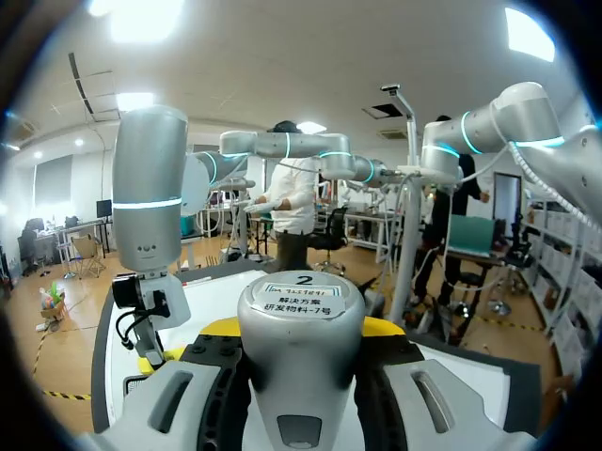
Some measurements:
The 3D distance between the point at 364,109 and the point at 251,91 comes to 1887 mm.
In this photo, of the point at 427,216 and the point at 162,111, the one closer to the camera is the point at 162,111.
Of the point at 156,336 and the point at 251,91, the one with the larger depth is the point at 251,91.
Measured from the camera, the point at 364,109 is 2850 mm away.
